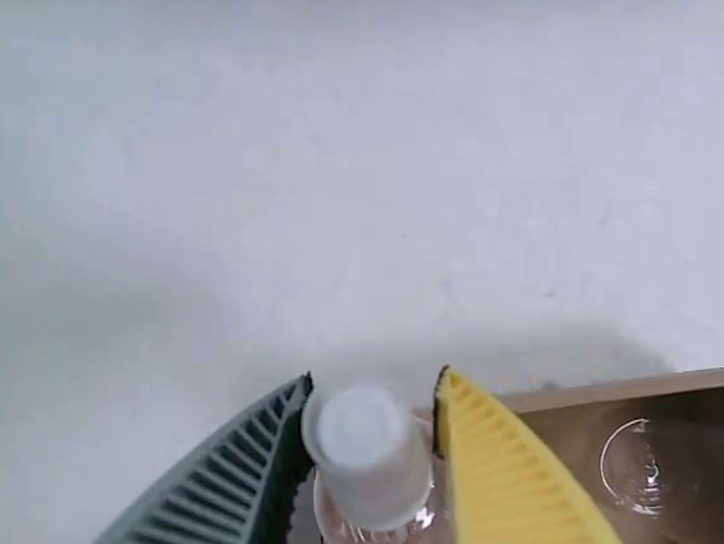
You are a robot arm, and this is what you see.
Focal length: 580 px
**Between point (342, 260) and point (198, 257), what's the distance in centimeters? Round it. Number only.**
5

**Work out how far point (169, 74) is from point (536, 10). Use centimeters. Round it. Number only.**
14

**Work out how far point (198, 257) is from the camera's viewpoint. Use centimeters. Round it. Number only.**
22

**Estimate how far from the lens point (169, 74) is. Use centimeters. Round it. Number only.**
22

**How far do you reckon point (100, 124) is from point (73, 283) in centimeters? Round it. Number only.**
6

**How far is point (536, 10) from where the picture was taken in centimeters? Round it. Number only.**
23

